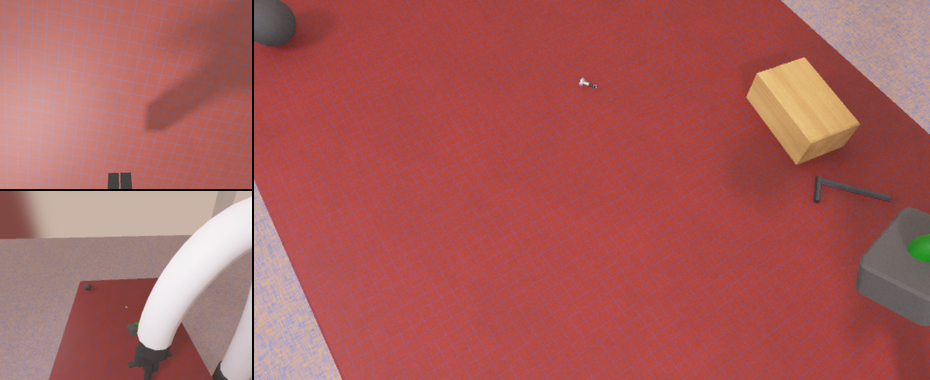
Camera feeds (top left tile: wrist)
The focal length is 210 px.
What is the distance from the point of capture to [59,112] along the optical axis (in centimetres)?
15.3

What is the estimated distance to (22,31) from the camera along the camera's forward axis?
0.427 ft

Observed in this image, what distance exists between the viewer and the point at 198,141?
16.5cm

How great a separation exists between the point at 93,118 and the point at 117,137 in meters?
0.025

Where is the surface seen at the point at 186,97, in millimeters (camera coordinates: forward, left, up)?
(150, -44, -2)

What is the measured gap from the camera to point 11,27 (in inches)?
5.08

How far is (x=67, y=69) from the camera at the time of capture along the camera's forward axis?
140 millimetres

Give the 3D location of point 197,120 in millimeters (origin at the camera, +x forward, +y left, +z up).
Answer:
(158, -54, -19)

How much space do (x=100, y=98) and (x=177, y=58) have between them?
6.0cm

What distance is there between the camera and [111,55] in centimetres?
13.8

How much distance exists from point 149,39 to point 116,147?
8.7 centimetres

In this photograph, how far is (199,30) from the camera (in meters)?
0.133

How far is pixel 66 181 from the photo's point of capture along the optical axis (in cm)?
17.8

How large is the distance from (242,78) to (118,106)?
8.9cm

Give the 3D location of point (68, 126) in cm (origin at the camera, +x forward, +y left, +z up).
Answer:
(15.7, 4.4, -2.5)

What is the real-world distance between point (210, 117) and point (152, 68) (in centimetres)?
6.0

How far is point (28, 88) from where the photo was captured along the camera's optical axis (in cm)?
14.5
